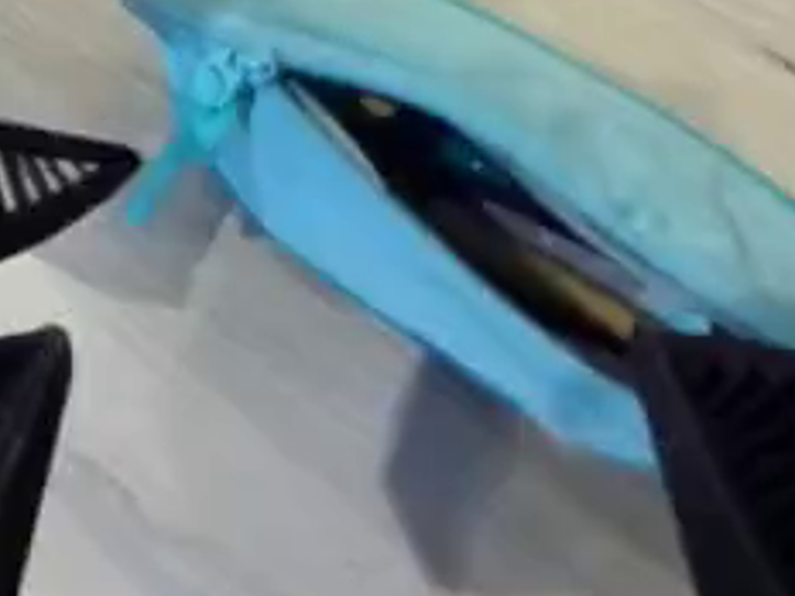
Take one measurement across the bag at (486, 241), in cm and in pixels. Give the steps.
True size ≈ 8.7 cm
Endpoints: (432, 348), (578, 64)
Size in the image = sqrt((578 - 432)^2 + (348 - 64)^2) = 319 px
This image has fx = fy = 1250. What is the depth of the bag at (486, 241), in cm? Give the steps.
Depth = focal length * true size / size in the image = 1250 * 8.7 / 319 = 34.1 cm
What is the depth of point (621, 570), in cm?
36.2
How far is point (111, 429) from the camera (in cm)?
42.0
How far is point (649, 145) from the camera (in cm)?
30.1
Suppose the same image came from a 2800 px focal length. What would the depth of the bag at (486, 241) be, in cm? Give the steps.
Depth = focal length * true size / size in the image = 2800 * 8.7 / 319 = 76.4 cm
